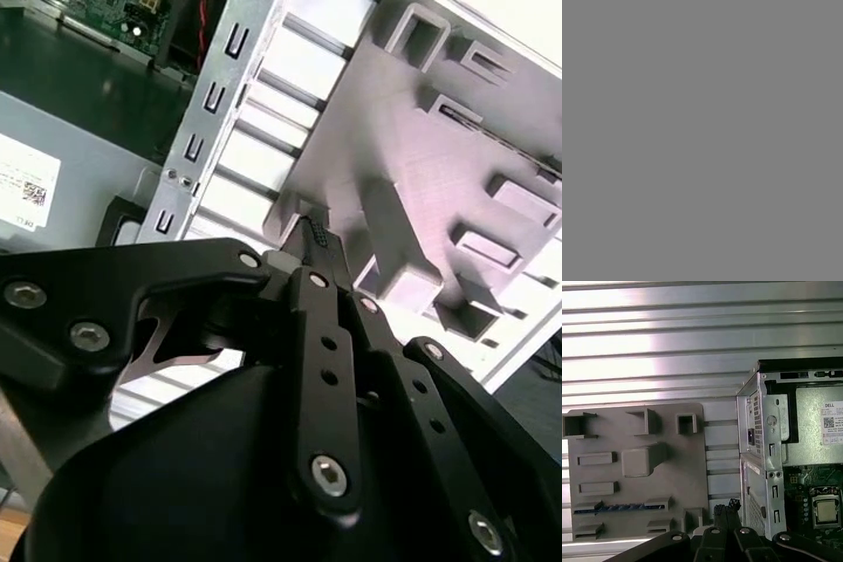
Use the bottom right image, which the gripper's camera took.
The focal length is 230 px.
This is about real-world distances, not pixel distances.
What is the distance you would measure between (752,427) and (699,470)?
11.4 centimetres

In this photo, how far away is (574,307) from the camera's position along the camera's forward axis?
1.292 feet

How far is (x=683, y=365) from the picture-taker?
1.263ft

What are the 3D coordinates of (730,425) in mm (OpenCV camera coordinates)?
(46, 7, 380)

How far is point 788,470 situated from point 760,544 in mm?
282

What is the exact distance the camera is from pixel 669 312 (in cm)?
38.9

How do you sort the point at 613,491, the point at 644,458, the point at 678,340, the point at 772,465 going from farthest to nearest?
the point at 678,340
the point at 613,491
the point at 644,458
the point at 772,465

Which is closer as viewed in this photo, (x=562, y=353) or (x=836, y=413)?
(x=836, y=413)

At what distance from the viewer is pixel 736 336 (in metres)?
0.385

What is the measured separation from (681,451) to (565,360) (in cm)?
24.7

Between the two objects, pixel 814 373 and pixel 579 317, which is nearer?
pixel 814 373

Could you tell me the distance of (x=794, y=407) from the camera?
211 millimetres

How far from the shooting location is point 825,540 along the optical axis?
0.352 meters

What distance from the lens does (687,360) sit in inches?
15.16

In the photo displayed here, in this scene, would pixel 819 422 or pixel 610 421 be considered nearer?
pixel 819 422

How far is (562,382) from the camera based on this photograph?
0.390 meters

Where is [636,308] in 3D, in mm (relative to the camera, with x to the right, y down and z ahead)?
(-110, -190, 393)

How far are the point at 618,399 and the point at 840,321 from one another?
1.300 feet

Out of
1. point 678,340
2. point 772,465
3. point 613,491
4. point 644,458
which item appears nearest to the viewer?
point 772,465

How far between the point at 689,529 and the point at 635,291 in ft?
1.297

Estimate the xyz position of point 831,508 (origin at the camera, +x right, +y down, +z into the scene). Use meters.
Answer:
(0.200, 0.135, 0.348)

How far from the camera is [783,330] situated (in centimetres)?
38.4

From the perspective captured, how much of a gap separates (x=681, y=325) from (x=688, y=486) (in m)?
0.265
